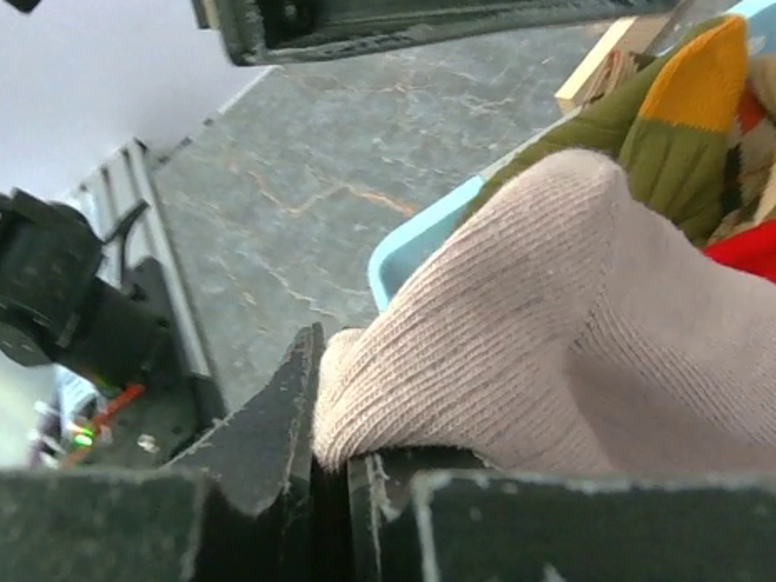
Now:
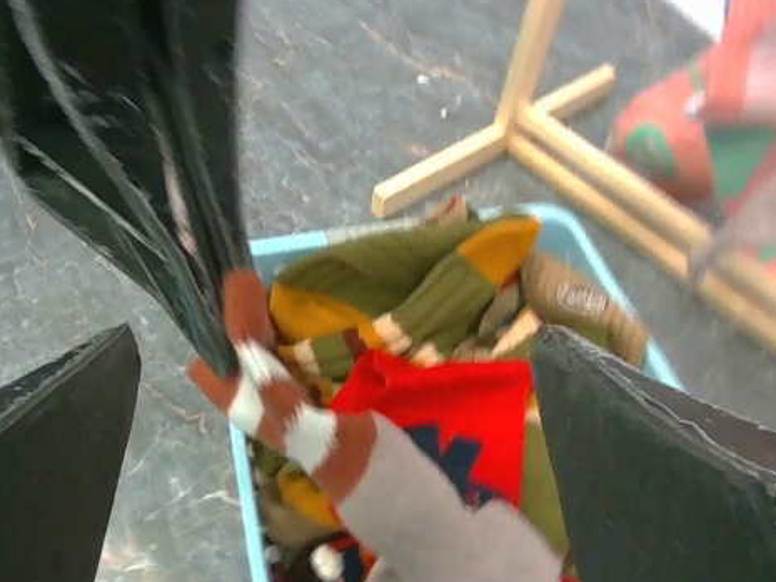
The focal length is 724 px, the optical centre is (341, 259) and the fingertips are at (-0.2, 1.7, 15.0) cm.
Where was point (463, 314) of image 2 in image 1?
[695, 187]
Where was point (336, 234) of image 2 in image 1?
[492, 170]
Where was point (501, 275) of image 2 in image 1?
[723, 114]
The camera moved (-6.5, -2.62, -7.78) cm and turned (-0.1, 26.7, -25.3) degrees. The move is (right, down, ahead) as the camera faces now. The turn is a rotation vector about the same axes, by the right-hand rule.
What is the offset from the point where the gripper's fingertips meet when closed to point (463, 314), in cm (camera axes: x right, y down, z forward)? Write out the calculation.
Match in image 1: (695, 187)
Lens distortion: small
Without the rotation = (695, 187) rotated by (0.1, -26.7, 25.3) degrees = (340, 266)
Disparity in x = 340 − 463 = -123 px
Pixels from centre = 340 − 341 = -1 px
Depth = (focal length × move right − pixels from centre × move ahead) / disparity = (724 × (-6.5) − (-1) × (-7.78)) / (-123) = (-4706 − 7.78) / (-123) = -4713.78 / (-123) = 38.3 cm
Right of the camera = (x − centre x) × depth / focal length = (463 − 341) × 38.3 / 724 = 6.5 cm
Down from the camera = (y − centre y) × depth / focal length = (314 − 259) × 38.3 / 724 = 2.9 cm
From the fingertips = (right, down, depth) − fingertips = (6.5, 2.9, 38.3) − (-0.2, 1.7, 15.0) = (6.7, 1.2, 23.3) cm
Between the fingers? no
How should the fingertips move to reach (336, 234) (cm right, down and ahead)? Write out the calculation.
Match in image 1: (492, 170)
Lens distortion: small
Without the rotation = (492, 170) rotated by (0.1, -26.7, 25.3) degrees = (184, 167)
Disparity in x = 184 − 336 = -152 px
Pixels from centre = 184 − 341 = -157 px
Depth = (focal length × move right − pixels from centre × move ahead) / disparity = (724 × (-6.5) − (-157) × (-7.78)) / (-152) = (-4706 − 1221.46) / (-152) = -5927.46 / (-152) = 39.0 cm
Right of the camera = (x − centre x) × depth / focal length = (336 − 341) × 39.0 / 724 = -0.3 cm
Down from the camera = (y − centre y) × depth / focal length = (234 − 259) × 39.0 / 724 = -1.3 cm
From the fingertips = (right, down, depth) − fingertips = (-0.3, -1.3, 39.0) − (-0.2, 1.7, 15.0) = (-0.1, -3.0, 24.0) cm
Between the fingers? no
